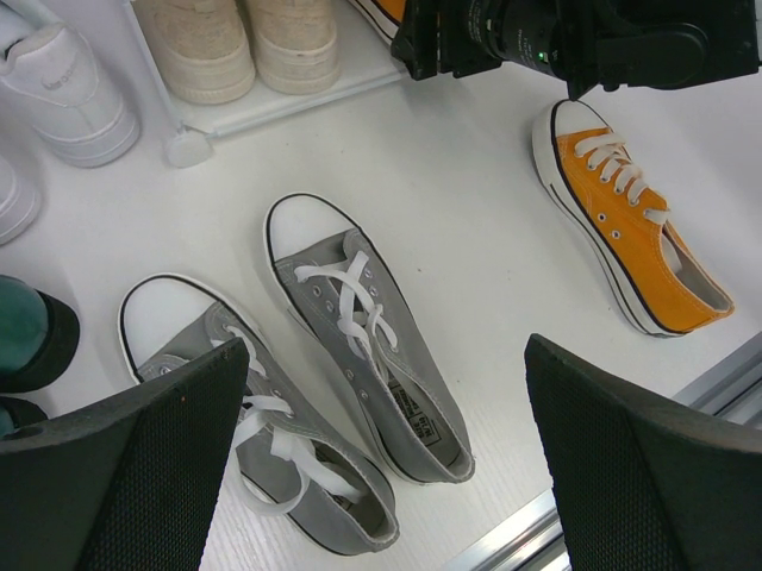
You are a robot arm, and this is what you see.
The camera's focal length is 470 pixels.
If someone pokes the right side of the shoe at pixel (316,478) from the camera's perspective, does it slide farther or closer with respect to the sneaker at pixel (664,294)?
farther
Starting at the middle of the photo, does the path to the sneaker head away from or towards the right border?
towards
